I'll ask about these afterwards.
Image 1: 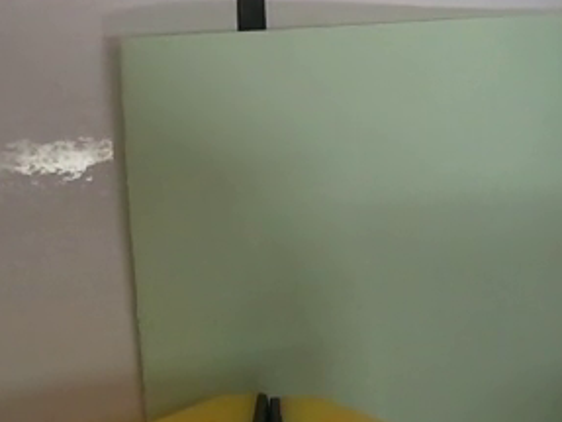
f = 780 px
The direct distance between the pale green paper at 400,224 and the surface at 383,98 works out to 0.7 inches.
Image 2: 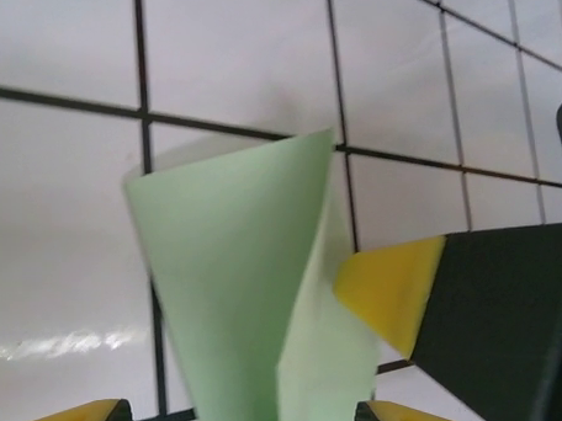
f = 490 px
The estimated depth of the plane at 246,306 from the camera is 6.9 inches.
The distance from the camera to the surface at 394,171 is 9.8 inches.
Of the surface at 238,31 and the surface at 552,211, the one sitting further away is the surface at 552,211.
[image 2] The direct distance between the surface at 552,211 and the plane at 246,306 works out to 11.4 inches.
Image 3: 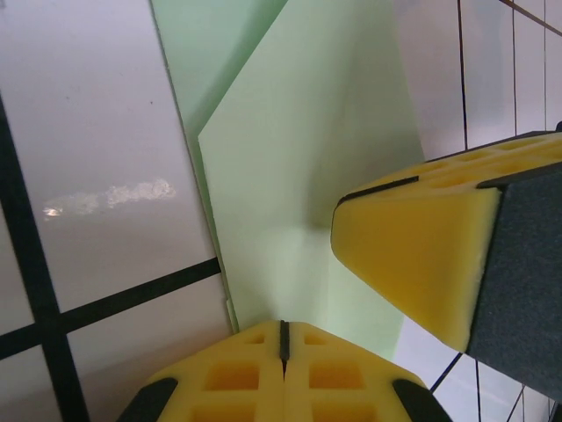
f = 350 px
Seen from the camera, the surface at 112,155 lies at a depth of 2.6 inches.
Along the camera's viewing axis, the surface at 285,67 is 3.8 inches out.
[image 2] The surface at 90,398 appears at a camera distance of 5.3 inches.
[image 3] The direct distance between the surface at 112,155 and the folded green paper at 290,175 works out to 1.9 inches.
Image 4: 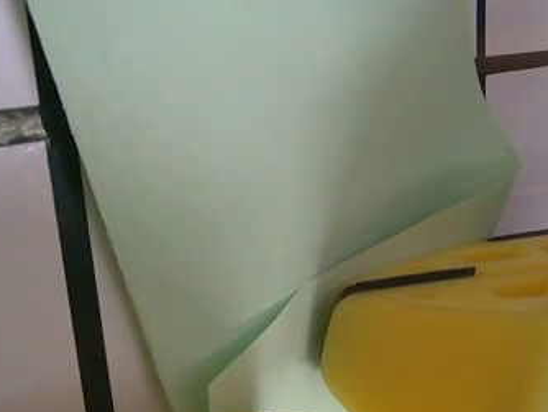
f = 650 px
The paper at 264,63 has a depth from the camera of 3.8 inches.
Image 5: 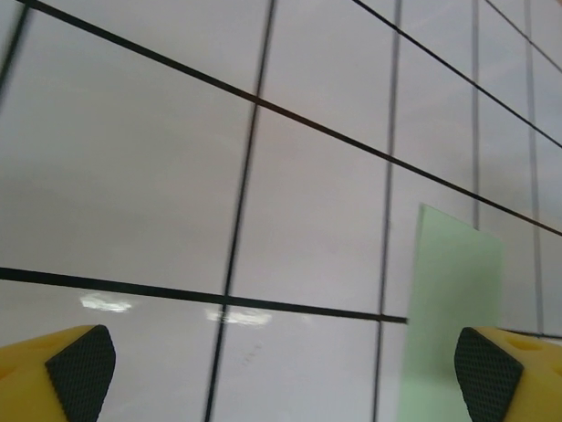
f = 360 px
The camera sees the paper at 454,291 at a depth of 9.9 inches.
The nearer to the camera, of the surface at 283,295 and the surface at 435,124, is the surface at 283,295.
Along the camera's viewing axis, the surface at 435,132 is 10.5 inches out.
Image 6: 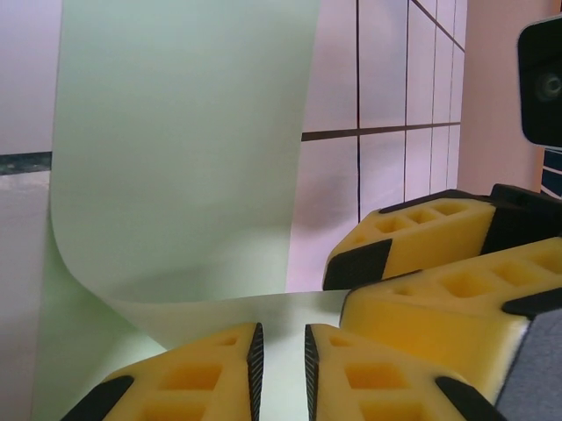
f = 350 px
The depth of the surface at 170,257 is 4.0 inches.
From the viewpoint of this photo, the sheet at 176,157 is 4.0 inches away.
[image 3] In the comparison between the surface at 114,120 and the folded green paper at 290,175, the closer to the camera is the surface at 114,120.
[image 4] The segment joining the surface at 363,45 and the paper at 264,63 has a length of 0.9 inches.
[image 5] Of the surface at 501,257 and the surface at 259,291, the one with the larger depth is the surface at 501,257.
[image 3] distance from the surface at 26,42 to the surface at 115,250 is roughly 1.5 inches
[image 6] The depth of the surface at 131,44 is 3.4 inches.
